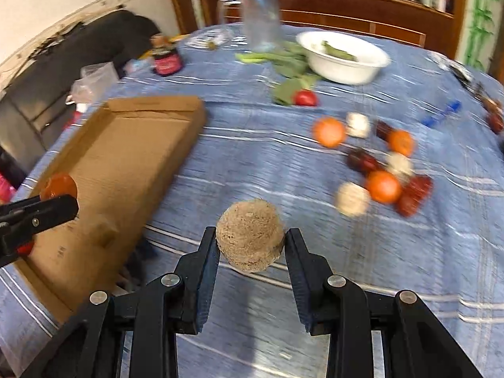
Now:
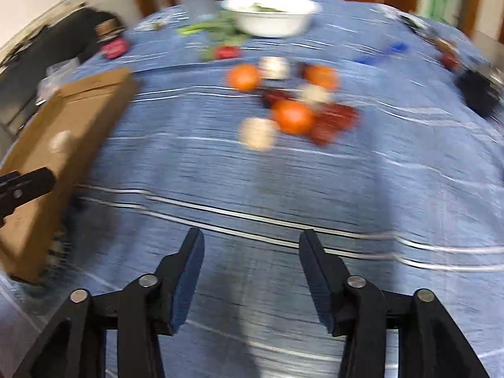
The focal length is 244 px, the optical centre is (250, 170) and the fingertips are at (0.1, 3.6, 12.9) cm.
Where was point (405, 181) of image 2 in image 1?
[464, 250]
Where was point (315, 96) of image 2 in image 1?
[401, 166]
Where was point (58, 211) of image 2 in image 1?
[121, 253]
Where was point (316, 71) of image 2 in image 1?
[397, 136]
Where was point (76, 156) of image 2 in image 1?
[149, 192]
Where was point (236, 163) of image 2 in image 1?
[330, 228]
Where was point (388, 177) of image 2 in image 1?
[453, 247]
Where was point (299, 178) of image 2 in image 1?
[386, 245]
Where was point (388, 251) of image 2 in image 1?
[452, 310]
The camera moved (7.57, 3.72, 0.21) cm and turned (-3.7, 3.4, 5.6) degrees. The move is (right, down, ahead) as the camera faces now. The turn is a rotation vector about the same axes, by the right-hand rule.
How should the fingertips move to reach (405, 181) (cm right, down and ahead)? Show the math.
Same point in image 1: (464, 250)
Lens distortion: too large to triangulate
Estimated depth ≈ 17.1 cm
Right of the camera ≈ 12.8 cm
Down from the camera ≈ 0.9 cm
Offset = (right, down, depth) − fingertips = (12.8, 0.9, 17.1) − (0.1, 3.6, 12.9) = (12.7, -2.7, 4.2) cm
If I closed now, would that point be between the fingertips? no
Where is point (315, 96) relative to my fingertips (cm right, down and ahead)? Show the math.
Same point in image 1: (401, 166)
Lens distortion: too large to triangulate
Estimated depth ≈ 21.5 cm
Right of the camera ≈ 6.2 cm
Down from the camera ≈ -6.9 cm
Offset = (right, down, depth) − fingertips = (6.2, -6.9, 21.5) − (0.1, 3.6, 12.9) = (6.1, -10.5, 8.6) cm
If I closed now, would that point be between the fingertips? no
